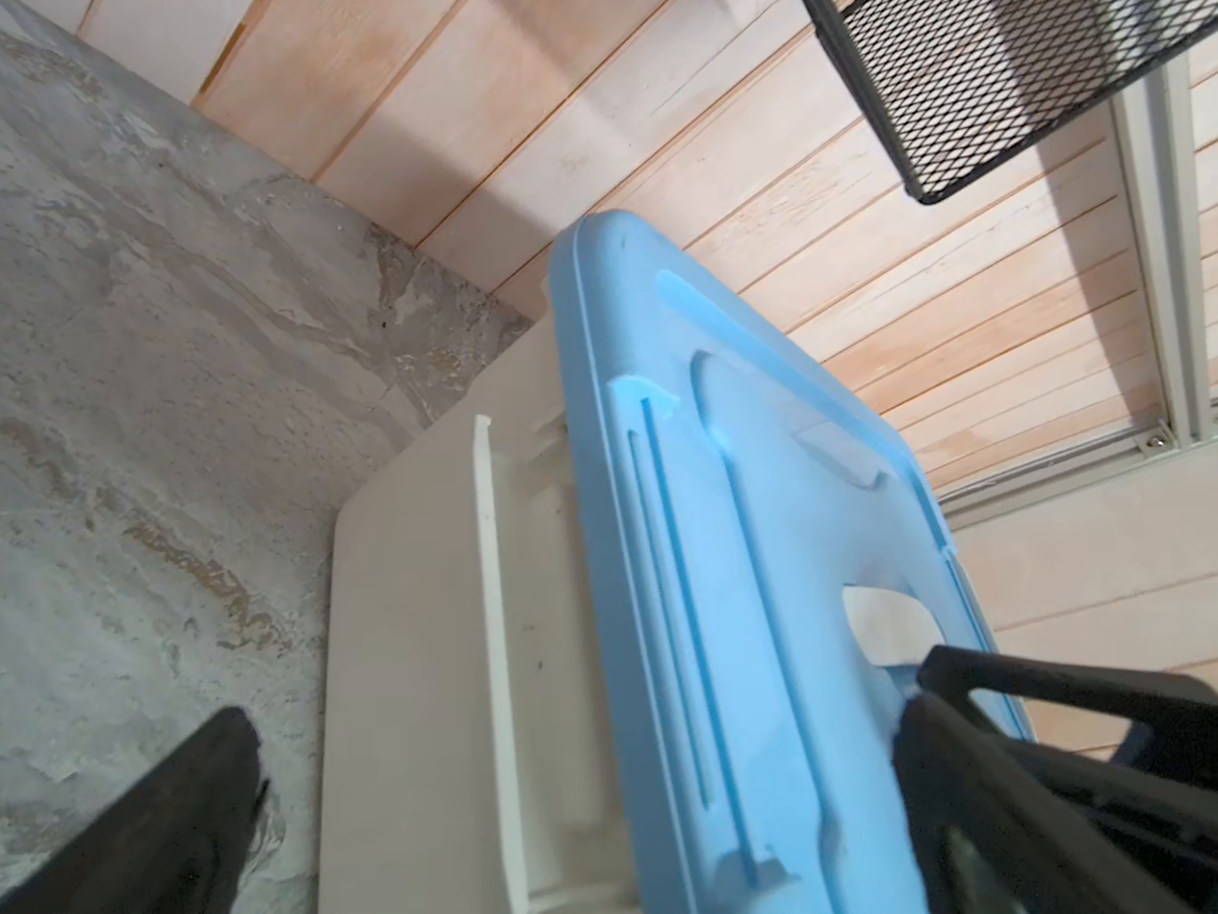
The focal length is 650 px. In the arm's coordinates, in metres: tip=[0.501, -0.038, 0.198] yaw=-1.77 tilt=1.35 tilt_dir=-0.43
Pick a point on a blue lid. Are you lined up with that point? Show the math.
Blue lid: pixel (757, 499)
Where the gripper would land if lowered vertically: (99, 901)
Error right in the image ≈ 0.082 m
Error up in the image ≈ 0.080 m
Image right, in the arm's axes = (cos(yaw), sin(yaw)) = (cos(-1.77), sin(-1.77)) = (-0.198, -0.980)
Image up, in the arm's axes = (-sin(yaw), cos(yaw)) = (0.980, -0.198)
Move = error right × image right + error up × image up = 0.082 × (-0.198, -0.980) + 0.080 × (0.980, -0.198) = (0.062, -0.096) m
Goal = tip + move = (0.501, -0.038) + (0.062, -0.096) = (0.563, -0.134) m
Length of the move = √(0.062² + (-0.096)²) = 0.114 m
Lined up (within 0.02 m)? 0.114 ≥ 0.02, so no
